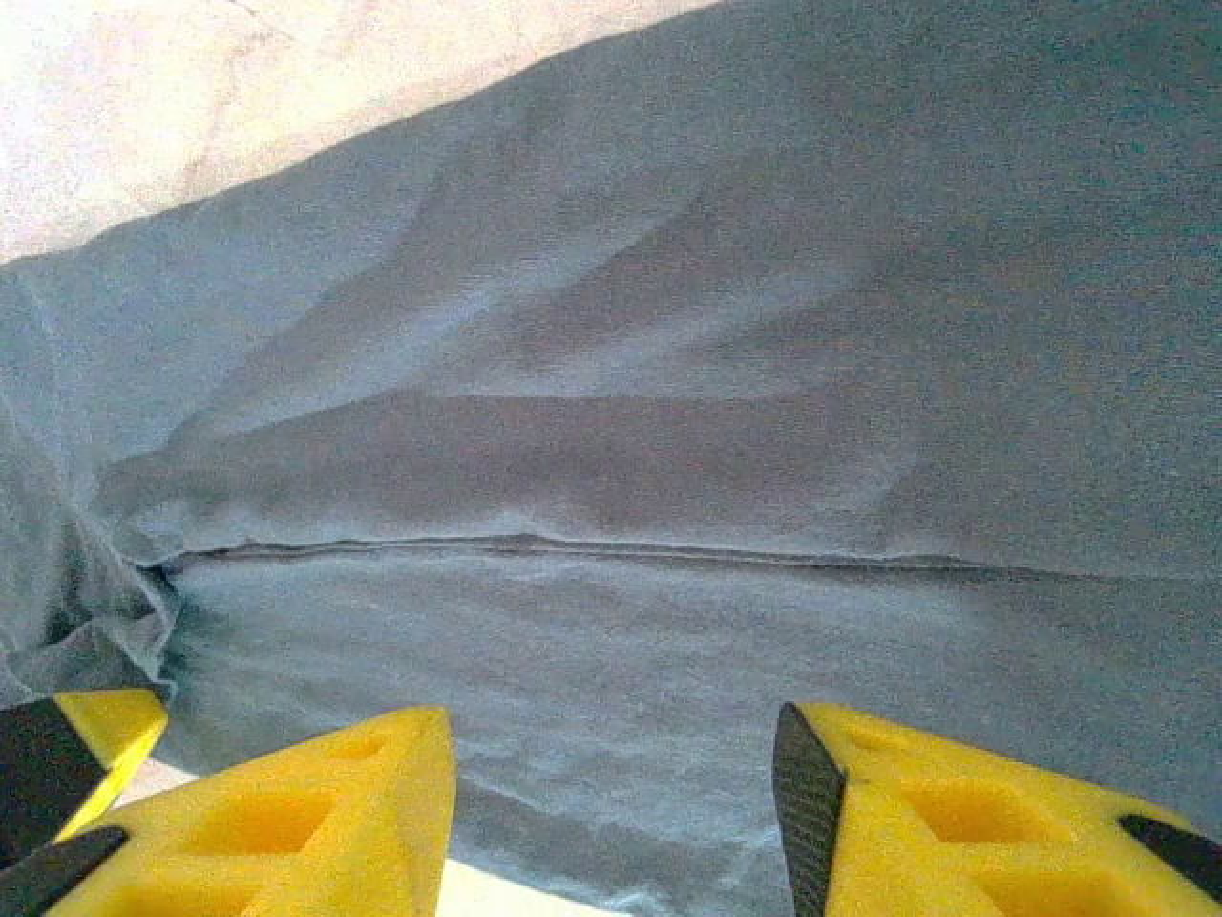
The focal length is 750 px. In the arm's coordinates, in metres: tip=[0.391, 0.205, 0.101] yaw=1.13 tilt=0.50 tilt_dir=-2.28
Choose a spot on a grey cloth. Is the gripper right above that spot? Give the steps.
Grey cloth: pixel (753, 300)
Where the gripper would land: (795, 503)
Gap right in the picture: about -0.011 m
Gap up in the picture: about 0.045 m
Picture right, in the arm's axes = (cos(yaw), sin(yaw)) = (cos(1.13), sin(1.13)) = (0.427, 0.904)
Picture up, in the arm's axes = (-sin(yaw), cos(yaw)) = (-0.904, 0.427)
Move = gap right * picture right + gap up * picture up = -0.011 * (0.427, 0.904) + 0.045 * (-0.904, 0.427) = (-0.045, 0.009) m
New position = tip + move = (0.391, 0.205) + (-0.045, 0.009) = (0.346, 0.214) m
Length of the move = sqrt((-0.045)^2 + 0.009^2) = 0.046 m
Lined up (within 0.02 m)? 0.046 >= 0.02, so no
